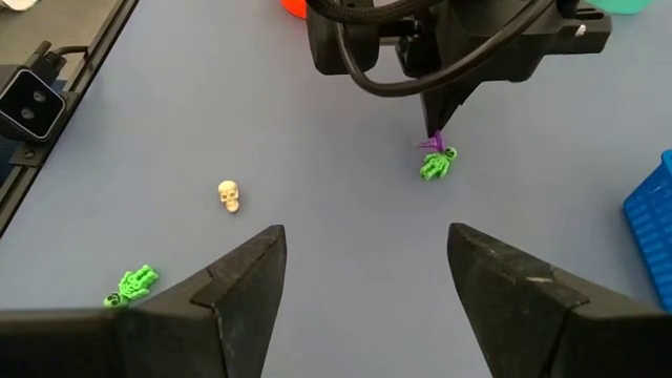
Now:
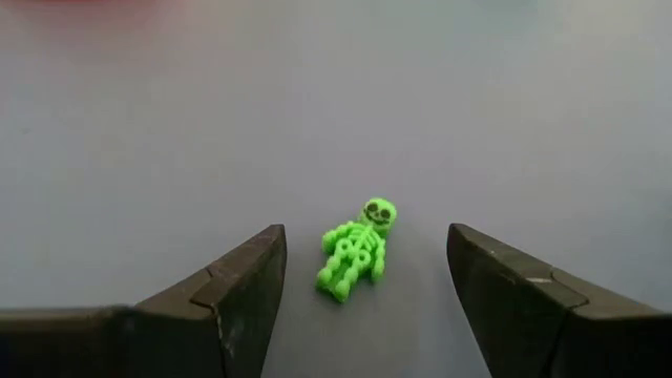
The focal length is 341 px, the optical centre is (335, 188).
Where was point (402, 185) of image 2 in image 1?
[470, 132]
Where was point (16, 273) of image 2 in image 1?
[322, 132]
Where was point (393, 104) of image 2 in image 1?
[478, 93]
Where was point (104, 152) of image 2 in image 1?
[347, 93]
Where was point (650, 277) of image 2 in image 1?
[570, 194]
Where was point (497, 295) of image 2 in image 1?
on the gripper
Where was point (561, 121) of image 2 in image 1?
[570, 119]
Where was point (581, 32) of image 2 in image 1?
[623, 65]
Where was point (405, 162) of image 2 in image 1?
[475, 122]
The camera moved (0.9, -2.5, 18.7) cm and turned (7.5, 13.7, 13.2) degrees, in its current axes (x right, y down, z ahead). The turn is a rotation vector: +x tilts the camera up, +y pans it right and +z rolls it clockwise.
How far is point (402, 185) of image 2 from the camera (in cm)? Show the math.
In image 1: (470, 132)
Lens distortion: small
Corrected for the turn = (470, 132) rotated by (-7.5, -13.7, -13.2) degrees = (372, 161)
Shift in x = 372 - 402 = -30 px
Pixels from centre = 372 - 335 = 37 px
Depth = (focal length * move right - pixels from centre * move ahead) / shift = (341 * 0.9 - 37 * 18.7) / (-30) = (306.9 - 691.9) / (-30) = -385 / (-30) = 12.8 cm
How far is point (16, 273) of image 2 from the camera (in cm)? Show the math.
In image 1: (322, 132)
Lens distortion: small
Corrected for the turn = (322, 132) rotated by (-7.5, -13.7, -13.2) degrees = (231, 190)
Shift in x = 231 - 16 = 215 px
Pixels from centre = 231 - 335 = -104 px
Depth = (focal length * move right - pixels from centre * move ahead) / shift = (341 * 0.9 - (-104) * 18.7) / 215 = (306.9 - (-1944.8)) / 215 = 2251.7 / 215 = 10.5 cm
